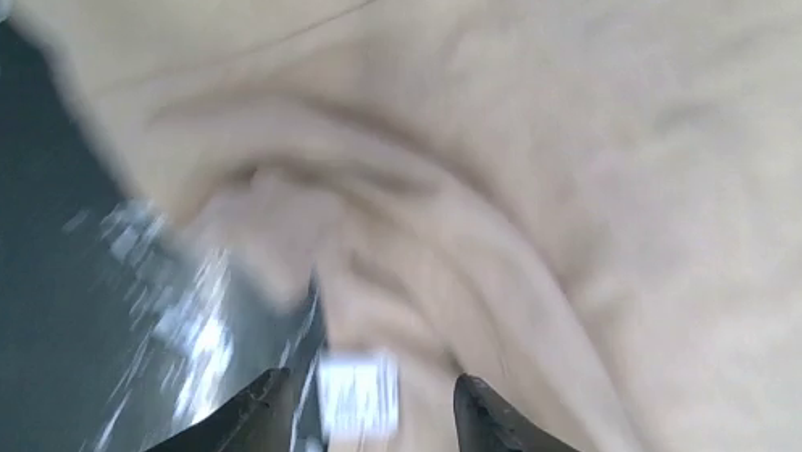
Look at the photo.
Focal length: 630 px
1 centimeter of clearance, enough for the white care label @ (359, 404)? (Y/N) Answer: N.
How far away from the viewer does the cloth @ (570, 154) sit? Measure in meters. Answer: I'd estimate 0.232 meters.
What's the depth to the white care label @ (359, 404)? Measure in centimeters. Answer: Estimated at 25.8 centimeters.
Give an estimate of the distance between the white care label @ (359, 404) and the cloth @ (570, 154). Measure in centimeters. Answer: Straight line: 12.7 centimeters.
